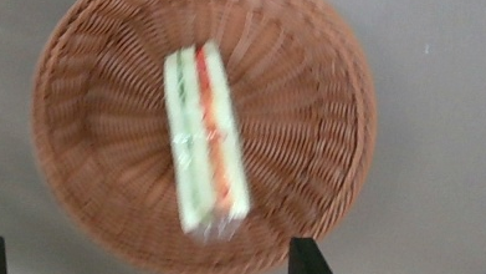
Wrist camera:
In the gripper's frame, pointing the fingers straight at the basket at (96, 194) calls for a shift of 3 inches left and 4 inches down.
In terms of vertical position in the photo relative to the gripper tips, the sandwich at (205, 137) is further up.
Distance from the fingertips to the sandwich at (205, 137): 9 inches.
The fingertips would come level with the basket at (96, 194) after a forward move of 11 inches.
